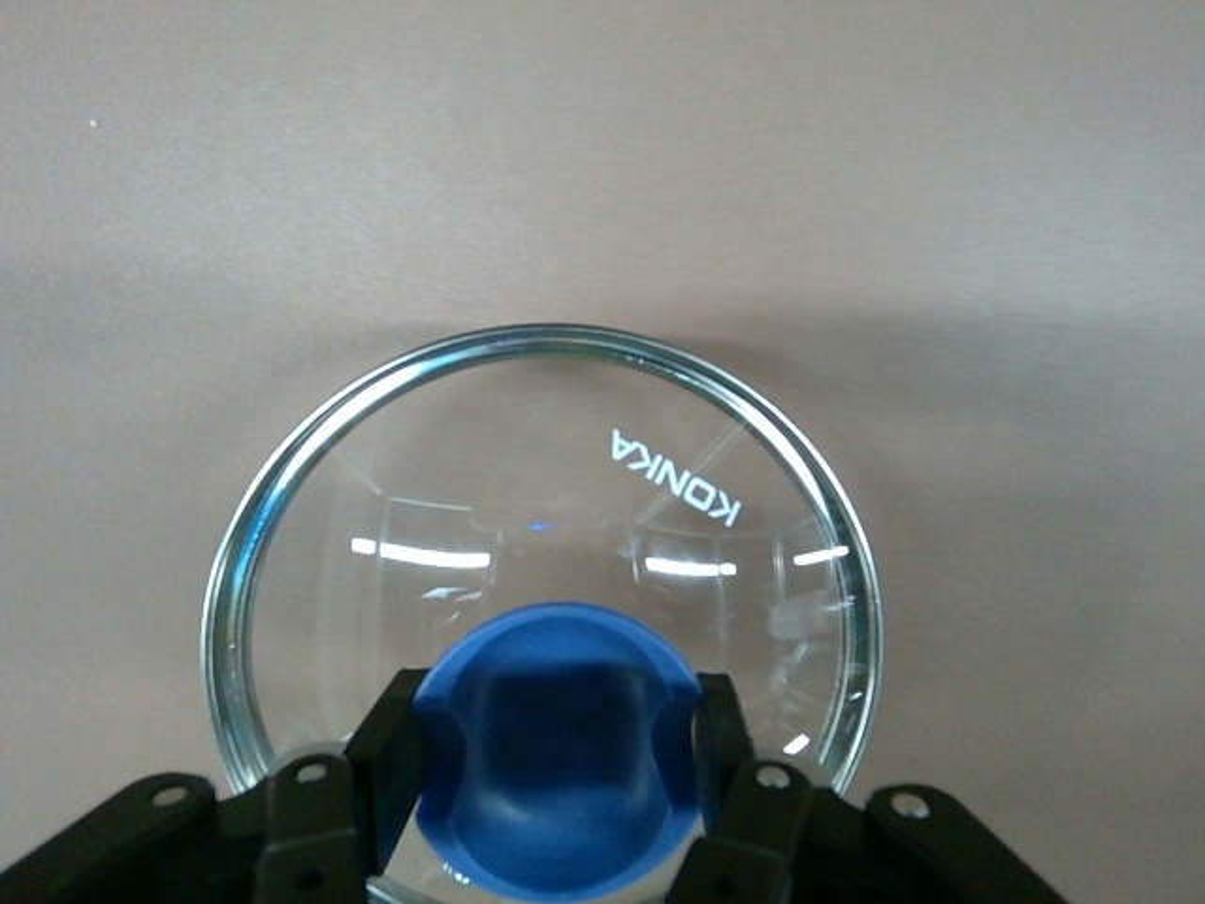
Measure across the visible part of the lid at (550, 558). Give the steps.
True size: about 16.7 cm
Edge pixels: (217, 558), (868, 558)
Apparent size = 868 - 217 = 651 px
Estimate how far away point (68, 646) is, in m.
0.268
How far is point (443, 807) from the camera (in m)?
0.132
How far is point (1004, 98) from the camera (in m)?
0.225
